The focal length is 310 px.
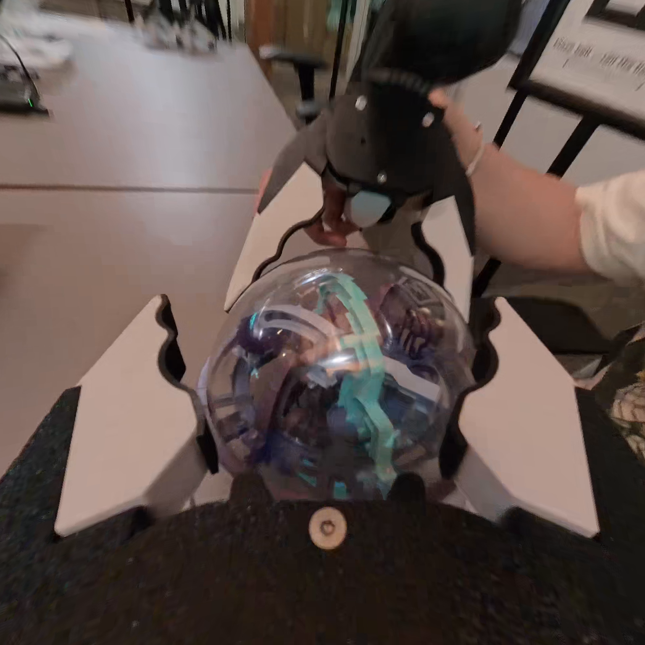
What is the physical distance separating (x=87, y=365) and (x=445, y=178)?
0.307m

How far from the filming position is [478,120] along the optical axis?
284.4cm

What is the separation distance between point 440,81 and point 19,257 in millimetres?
418

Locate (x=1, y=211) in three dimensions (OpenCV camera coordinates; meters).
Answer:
(-0.377, -0.131, 0.371)

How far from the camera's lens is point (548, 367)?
3.39 inches

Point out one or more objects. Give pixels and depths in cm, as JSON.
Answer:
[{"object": "table", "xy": [102, 157], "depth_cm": 49.3}]

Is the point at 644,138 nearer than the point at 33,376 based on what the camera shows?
No

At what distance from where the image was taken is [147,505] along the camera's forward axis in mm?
59

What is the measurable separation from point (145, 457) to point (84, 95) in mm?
897

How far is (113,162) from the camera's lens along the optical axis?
48.7cm

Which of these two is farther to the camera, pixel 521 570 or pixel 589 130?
pixel 589 130

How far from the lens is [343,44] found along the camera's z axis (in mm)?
4171

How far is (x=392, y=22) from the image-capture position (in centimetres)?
10.5

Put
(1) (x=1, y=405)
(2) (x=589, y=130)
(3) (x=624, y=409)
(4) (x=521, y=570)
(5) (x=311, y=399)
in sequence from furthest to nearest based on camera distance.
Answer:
(2) (x=589, y=130) → (3) (x=624, y=409) → (1) (x=1, y=405) → (5) (x=311, y=399) → (4) (x=521, y=570)

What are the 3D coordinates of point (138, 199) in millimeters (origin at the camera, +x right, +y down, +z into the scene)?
(-252, -170, 429)

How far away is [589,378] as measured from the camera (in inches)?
15.15

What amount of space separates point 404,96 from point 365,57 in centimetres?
2.9

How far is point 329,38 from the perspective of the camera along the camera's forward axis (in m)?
4.211
